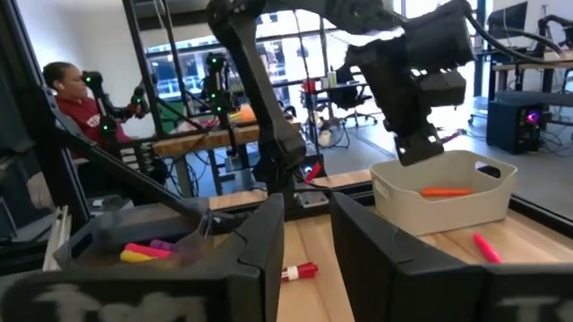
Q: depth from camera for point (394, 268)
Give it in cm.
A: approximately 6.0 cm
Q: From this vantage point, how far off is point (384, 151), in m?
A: approximately 3.396 m
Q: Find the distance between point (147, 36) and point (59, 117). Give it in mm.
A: approximately 3977 mm
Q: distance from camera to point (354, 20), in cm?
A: approximately 36.5 cm
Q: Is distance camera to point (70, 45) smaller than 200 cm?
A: nope
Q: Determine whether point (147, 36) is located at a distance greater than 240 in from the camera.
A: nope
